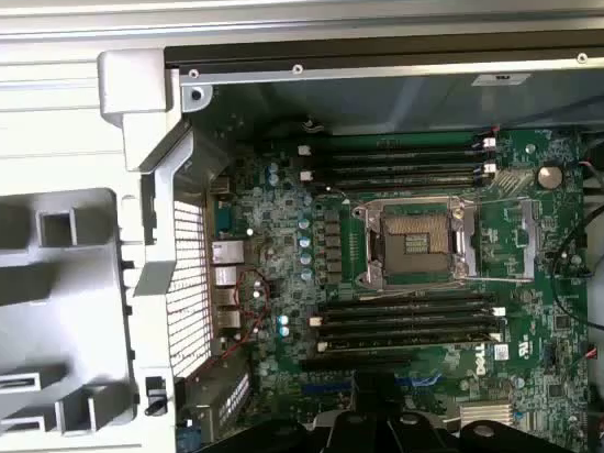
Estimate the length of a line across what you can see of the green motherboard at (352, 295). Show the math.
Actual size ≈ 26.5 cm
Endpoints: (238, 299), (551, 290)
Size in pixels = √((551 - 238)² + (299 - 290)²) = 313 px
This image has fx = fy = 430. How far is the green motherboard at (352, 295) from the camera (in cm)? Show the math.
Depth = focal length × actual size / size in pixels = 430 × 26.5 / 313 = 36.4 cm
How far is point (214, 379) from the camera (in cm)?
30.1
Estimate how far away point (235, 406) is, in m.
0.30
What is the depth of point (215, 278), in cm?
33.7
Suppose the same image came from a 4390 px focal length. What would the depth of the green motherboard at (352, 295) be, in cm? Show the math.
Depth = focal length × actual size / size in pixels = 4390 × 26.5 / 313 = 371.7 cm
